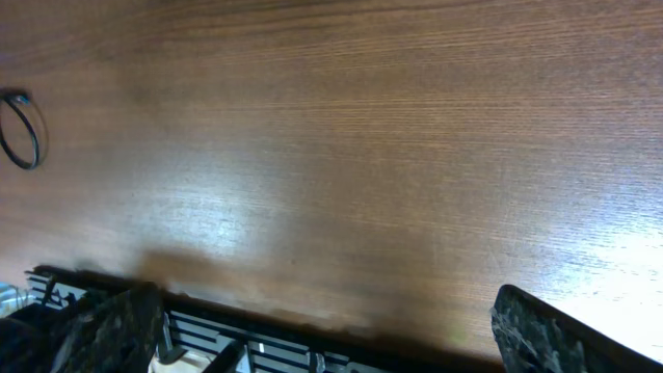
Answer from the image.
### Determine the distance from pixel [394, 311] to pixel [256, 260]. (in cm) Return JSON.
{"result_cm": 16.5}

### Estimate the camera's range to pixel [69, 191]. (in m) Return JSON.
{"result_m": 0.500}

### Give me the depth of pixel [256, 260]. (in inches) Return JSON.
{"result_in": 15.4}

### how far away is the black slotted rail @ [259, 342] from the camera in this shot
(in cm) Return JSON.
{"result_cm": 40.4}

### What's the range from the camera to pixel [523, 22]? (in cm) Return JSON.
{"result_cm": 23.5}

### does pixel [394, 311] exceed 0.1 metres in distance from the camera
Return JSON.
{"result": true}

